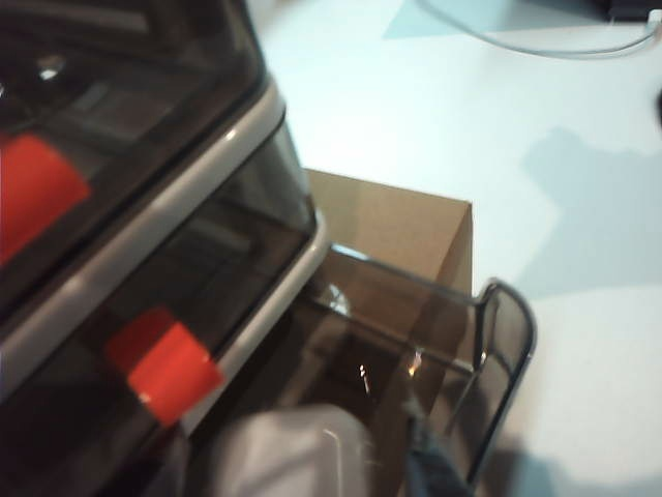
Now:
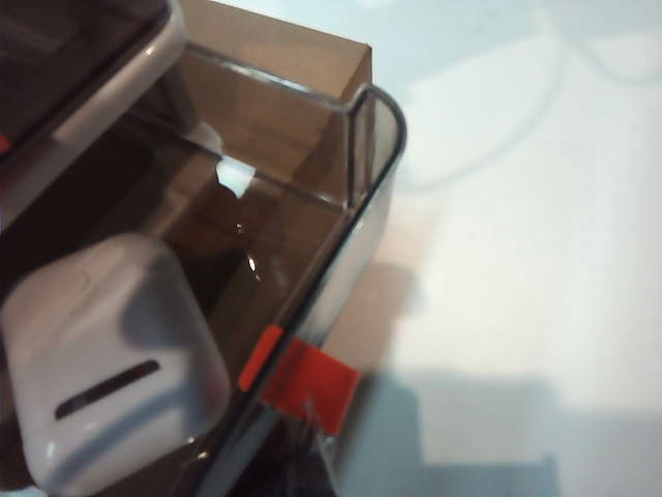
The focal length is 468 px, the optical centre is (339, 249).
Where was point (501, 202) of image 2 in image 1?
[614, 327]
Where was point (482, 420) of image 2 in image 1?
out of view
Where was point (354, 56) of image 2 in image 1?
[456, 213]
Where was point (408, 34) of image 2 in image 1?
[496, 164]
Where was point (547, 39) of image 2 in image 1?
[639, 157]
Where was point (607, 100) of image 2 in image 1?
out of view
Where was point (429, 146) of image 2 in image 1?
[530, 271]
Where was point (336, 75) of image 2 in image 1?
[442, 231]
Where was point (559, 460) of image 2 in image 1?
out of view
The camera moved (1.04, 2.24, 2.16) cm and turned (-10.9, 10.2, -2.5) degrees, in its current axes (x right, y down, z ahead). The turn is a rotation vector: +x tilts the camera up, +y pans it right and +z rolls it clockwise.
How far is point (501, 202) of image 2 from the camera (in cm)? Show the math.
In image 1: (614, 327)
Lens distortion: small
Corrected for the turn = (614, 327) rotated by (10.9, -10.2, 2.5) degrees = (507, 244)
Shift in y = 244 - 202 = 42 px
Pixels from centre = 244 - 249 = -5 px
Depth = (focal length * move down - pixels from centre * move ahead) / shift = (468 * 2.24 - (-5) * 2.16) / 42 = (1048.32 - (-10.8)) / 42 = 1059.12 / 42 = 25.2 cm
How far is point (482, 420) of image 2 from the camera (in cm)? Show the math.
In image 1: out of view, so can't triangulate
Depth ~ 20.6 cm
